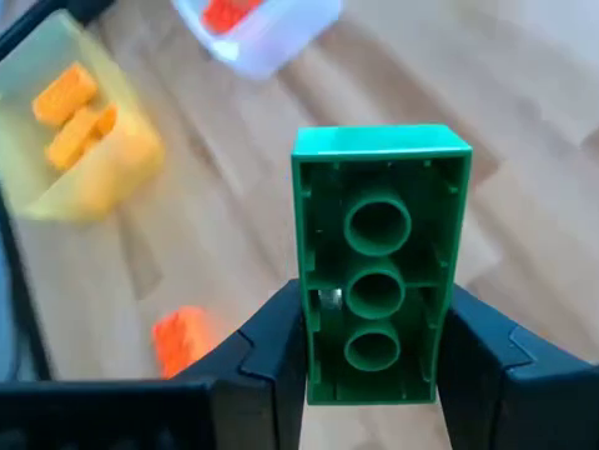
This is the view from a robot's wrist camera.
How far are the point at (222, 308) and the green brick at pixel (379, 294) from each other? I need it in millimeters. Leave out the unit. 255
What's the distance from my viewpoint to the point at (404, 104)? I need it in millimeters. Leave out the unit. 314
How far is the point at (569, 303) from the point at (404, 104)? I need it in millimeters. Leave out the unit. 182
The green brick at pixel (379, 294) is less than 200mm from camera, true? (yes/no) Yes.
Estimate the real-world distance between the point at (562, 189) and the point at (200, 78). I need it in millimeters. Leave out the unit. 334
